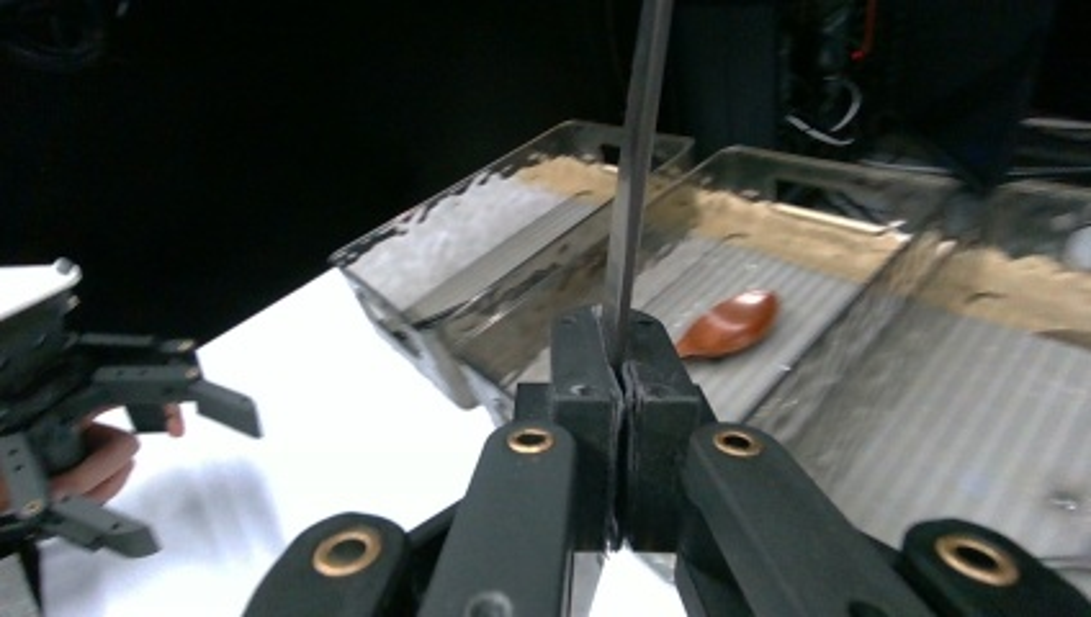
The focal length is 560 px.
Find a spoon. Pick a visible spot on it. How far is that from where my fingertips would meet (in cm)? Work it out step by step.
Where the fingertips would meet: at (589, 341), depth ≈ 11.2 cm
Spoon: at (732, 327), depth ≈ 34.6 cm
Forward = object depth - fingertip depth = 34.6 - 11.2 = 23.4 cm
Right of the fingertips ≈ 10.7 cm
Down from the fingertips ≈ 0.5 cm
Total distance = √(forward² + right² + down²) = √(23.4² + 10.7² + 0.5²) = 25.7 cm
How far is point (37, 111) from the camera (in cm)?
80.4
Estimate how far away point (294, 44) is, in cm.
99.2
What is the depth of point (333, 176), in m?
1.114
